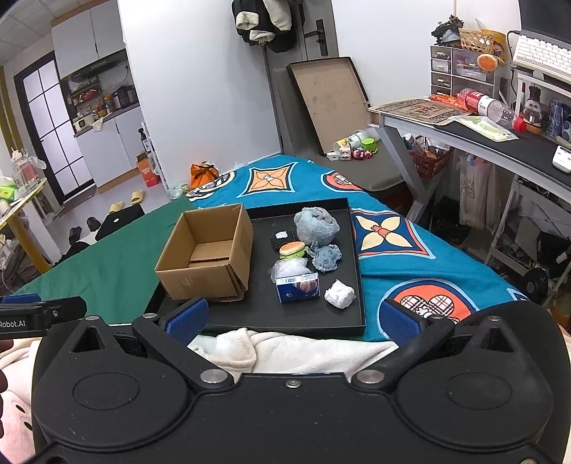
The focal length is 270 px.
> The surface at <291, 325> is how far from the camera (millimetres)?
422 mm.
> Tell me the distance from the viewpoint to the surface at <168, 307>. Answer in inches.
18.7 in.
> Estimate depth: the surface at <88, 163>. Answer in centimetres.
210.5 cm.
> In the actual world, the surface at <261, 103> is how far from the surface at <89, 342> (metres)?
1.957 m.
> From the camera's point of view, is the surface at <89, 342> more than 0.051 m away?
Yep.
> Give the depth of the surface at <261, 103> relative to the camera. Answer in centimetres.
174.8 cm.
